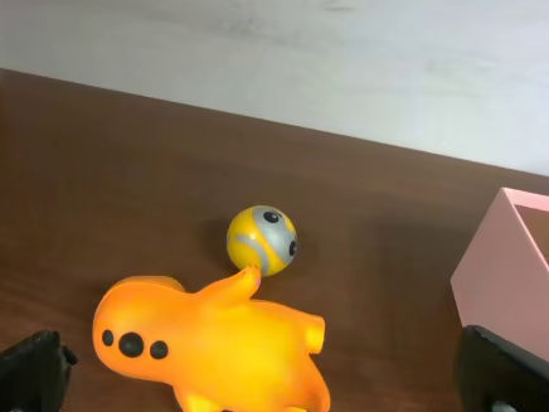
The surface at (115, 166) is at a depth of 45 cm.
Along the camera's viewing axis, the surface at (389, 340) is 31 cm out.
Of the surface at (212, 219) and the surface at (126, 114), the one in front from the camera's view is the surface at (212, 219).
From the viewpoint of this photo, the surface at (382, 274) is 37 cm away.
The distance separating the surface at (389, 340) and the surface at (346, 287) is roughly 6 cm.
